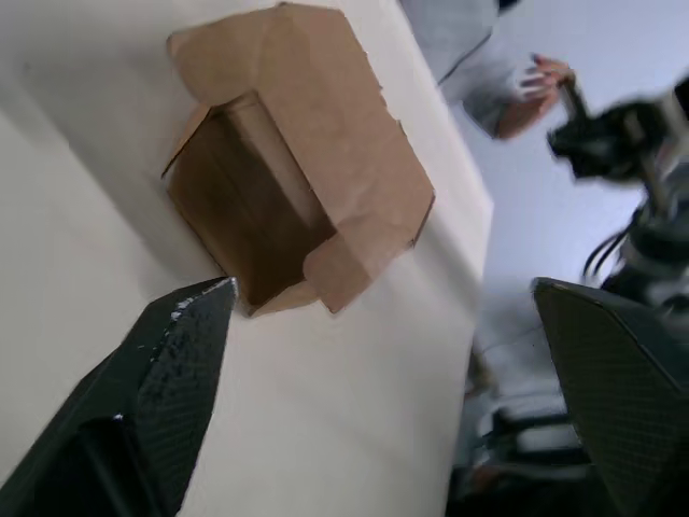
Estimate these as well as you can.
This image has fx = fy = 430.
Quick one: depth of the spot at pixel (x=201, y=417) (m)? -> Looks like 0.078 metres.
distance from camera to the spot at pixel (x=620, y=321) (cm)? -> Depth: 7.0 centimetres.
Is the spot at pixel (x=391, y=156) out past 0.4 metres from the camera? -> no
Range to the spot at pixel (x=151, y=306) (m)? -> 0.077 metres, roughly.
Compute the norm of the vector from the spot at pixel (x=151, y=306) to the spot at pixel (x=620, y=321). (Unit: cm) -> Looks like 8.2 centimetres.
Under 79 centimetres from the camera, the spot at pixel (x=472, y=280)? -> yes
